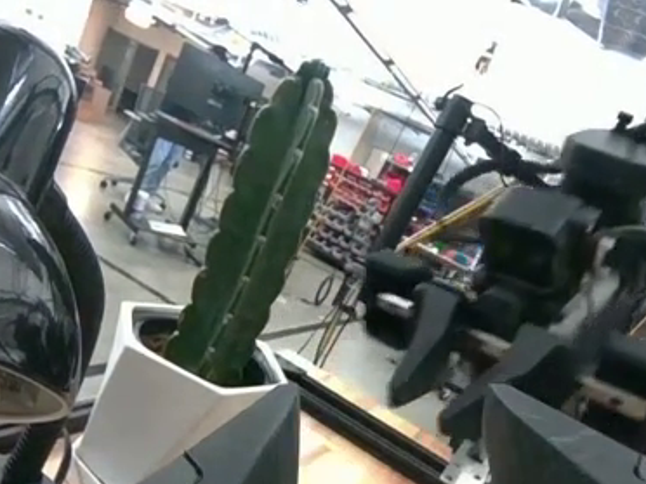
- On the wrist camera, does the arm need to shift up or down to be pointed dead at the cactus at column 282, row 163?
- up
- What forward advance puts the fingertips level with the cactus at column 282, row 163 (cm)?
- 30.1 centimeters
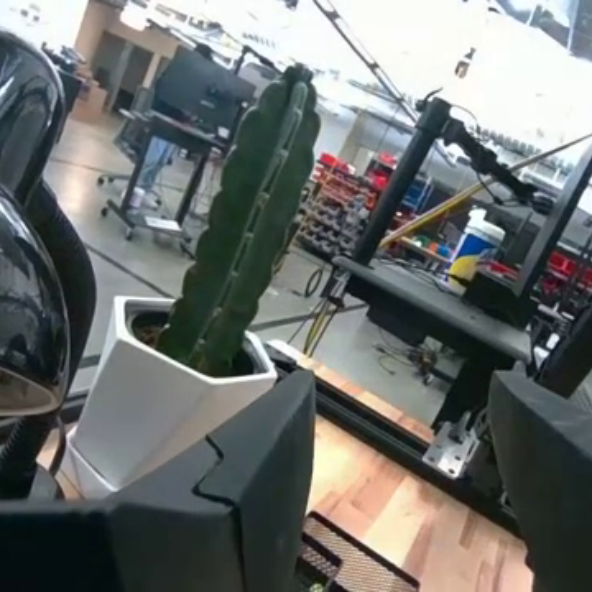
- What forward advance puts the fingertips level with the cactus at column 244, row 240 (cm)?
- 28.6 centimeters
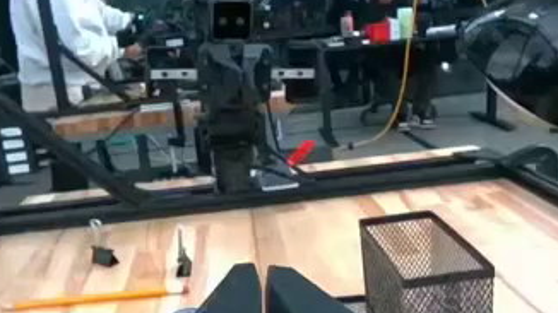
- What forward advance puts the fingertips level with the black lamp at column 550, row 41 (cm)?
- 32.0 centimeters
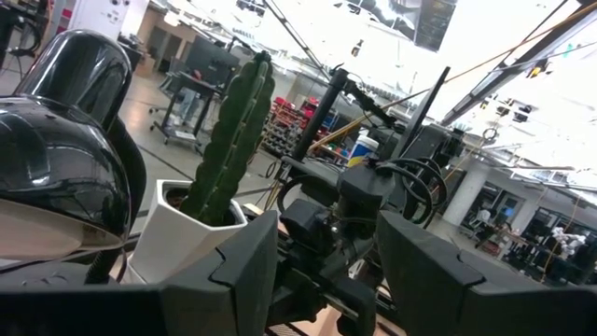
- What forward advance puts the fingertips level with the cactus at column 230, row 148 (cm)?
- 28.3 centimeters
